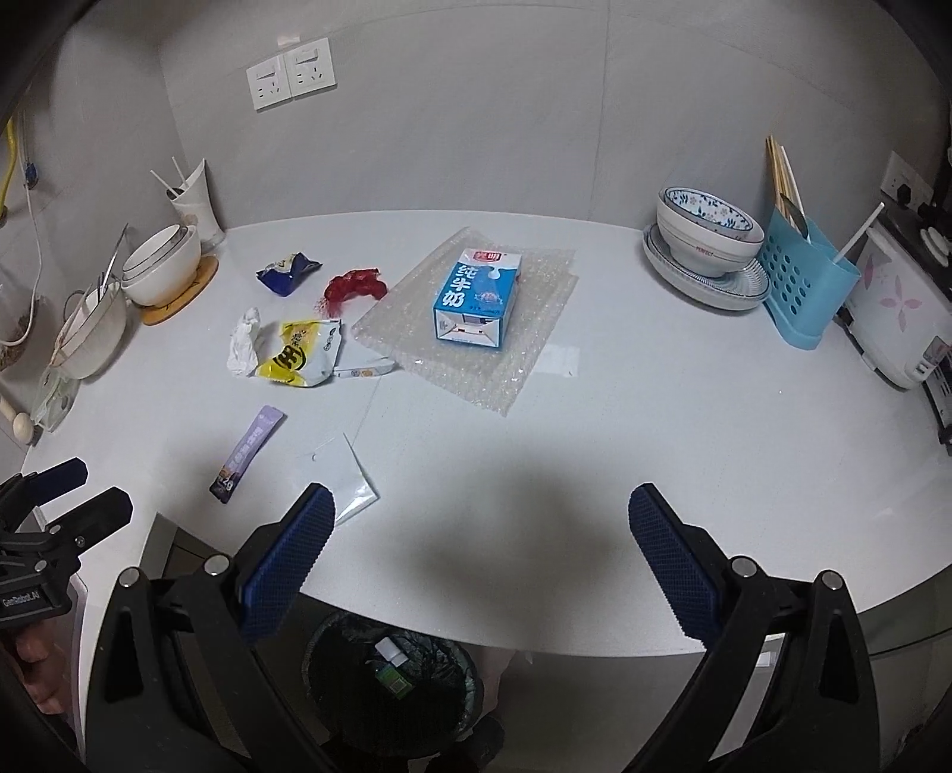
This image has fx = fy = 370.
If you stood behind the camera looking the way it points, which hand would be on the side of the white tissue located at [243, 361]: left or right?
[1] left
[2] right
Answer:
[1] left
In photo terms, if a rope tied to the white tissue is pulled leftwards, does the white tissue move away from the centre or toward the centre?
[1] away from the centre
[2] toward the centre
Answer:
[1] away from the centre
